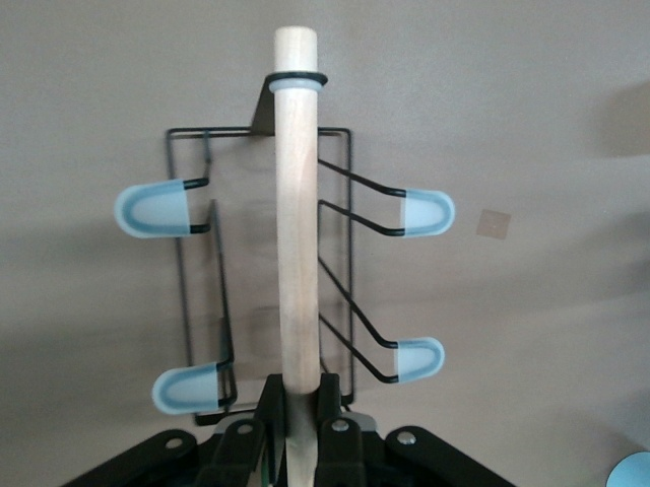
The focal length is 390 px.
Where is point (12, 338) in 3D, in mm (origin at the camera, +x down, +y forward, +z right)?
(70, 301, -243)

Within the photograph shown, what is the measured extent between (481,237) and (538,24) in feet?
0.605

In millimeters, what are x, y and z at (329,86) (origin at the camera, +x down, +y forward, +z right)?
(-126, 306, 1)

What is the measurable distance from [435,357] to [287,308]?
79mm

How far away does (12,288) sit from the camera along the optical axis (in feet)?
0.963

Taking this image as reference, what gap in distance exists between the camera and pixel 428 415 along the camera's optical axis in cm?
38.4

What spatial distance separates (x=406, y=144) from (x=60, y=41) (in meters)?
0.262

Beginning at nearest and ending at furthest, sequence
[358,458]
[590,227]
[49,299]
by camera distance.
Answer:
[358,458] → [49,299] → [590,227]

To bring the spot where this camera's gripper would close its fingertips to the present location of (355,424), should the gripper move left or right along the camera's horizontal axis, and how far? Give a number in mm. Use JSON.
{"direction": "right", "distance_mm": 19}

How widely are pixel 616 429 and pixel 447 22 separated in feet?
1.510

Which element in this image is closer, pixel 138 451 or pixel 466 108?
pixel 138 451

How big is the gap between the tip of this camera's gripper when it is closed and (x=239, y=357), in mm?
187

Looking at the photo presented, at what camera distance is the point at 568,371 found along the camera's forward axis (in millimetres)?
406

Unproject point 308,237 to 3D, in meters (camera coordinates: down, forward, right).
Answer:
(-0.003, 0.127, -0.006)

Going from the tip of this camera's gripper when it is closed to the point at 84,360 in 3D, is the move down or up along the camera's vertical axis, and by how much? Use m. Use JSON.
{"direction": "down", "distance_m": 0.028}

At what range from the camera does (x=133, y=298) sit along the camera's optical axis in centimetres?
31.1

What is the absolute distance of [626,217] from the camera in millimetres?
381

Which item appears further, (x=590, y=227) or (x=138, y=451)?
(x=590, y=227)

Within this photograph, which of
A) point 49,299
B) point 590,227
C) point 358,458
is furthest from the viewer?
point 590,227

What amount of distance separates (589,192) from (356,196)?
0.742 feet

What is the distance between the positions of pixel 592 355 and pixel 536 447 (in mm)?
115

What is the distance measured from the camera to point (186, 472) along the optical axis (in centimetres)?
10.6

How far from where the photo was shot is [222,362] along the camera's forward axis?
0.330 m

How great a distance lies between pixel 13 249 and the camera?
288 mm

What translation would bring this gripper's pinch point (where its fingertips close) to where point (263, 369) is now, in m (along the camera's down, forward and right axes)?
(0.044, 0.178, -0.046)

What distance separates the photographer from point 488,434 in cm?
40.2

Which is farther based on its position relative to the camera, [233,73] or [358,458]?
[233,73]
